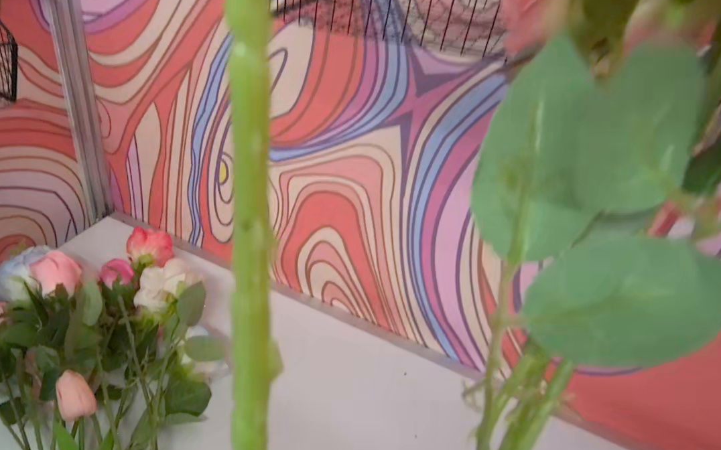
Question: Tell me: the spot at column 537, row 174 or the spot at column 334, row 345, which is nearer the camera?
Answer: The spot at column 537, row 174.

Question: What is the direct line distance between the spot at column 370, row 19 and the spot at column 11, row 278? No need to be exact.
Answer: About 49 cm.

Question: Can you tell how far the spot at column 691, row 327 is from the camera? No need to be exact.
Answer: About 12 cm.

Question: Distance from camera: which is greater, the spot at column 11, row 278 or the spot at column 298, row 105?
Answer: The spot at column 298, row 105.

